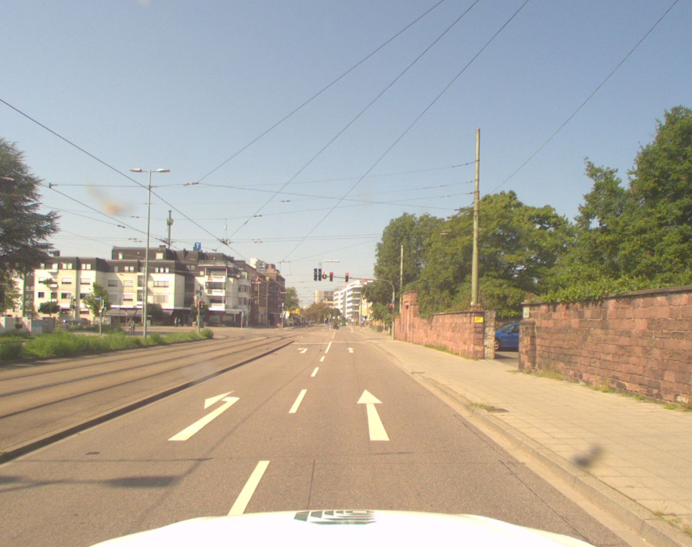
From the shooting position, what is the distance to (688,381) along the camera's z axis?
782 centimetres

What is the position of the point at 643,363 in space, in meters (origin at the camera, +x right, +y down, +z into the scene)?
(5.40, 1.64, 9.07)

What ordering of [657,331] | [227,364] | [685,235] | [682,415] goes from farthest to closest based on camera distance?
[685,235] → [227,364] → [657,331] → [682,415]

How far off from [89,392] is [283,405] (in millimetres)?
4661

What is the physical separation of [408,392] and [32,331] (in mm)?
33276

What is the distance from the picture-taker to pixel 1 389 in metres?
10.4

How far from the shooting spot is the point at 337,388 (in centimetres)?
1171

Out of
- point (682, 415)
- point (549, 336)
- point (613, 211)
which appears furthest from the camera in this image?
point (613, 211)

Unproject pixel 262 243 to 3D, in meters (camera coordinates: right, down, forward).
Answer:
(-4.37, -1.48, 25.45)

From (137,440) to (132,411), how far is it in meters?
2.64

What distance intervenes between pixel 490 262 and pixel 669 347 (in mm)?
35903

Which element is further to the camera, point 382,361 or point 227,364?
point 382,361

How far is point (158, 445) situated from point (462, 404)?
5184mm

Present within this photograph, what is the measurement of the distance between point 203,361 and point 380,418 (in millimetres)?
12982

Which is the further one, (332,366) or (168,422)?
(332,366)

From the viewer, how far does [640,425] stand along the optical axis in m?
6.76

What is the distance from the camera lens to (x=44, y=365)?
15.9m

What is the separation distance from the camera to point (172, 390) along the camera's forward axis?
10.9m

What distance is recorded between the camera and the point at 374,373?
49.0 feet

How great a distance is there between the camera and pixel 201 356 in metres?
21.6

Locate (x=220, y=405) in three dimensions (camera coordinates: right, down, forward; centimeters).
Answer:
(-248, 256, 932)

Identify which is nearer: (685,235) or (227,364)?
(227,364)

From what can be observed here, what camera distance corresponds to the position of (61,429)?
684 centimetres
